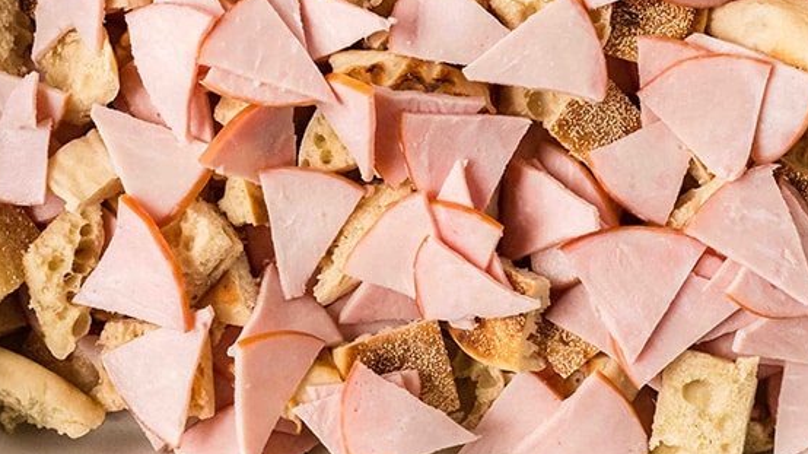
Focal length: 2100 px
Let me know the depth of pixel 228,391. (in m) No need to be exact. 0.60 meters.
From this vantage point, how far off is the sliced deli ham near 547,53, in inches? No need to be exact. 23 inches.
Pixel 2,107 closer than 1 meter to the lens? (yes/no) Yes.
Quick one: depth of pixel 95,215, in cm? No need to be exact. 60 centimeters.
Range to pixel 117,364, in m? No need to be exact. 0.59 meters.
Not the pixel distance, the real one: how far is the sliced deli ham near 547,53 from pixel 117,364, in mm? 150 millimeters.
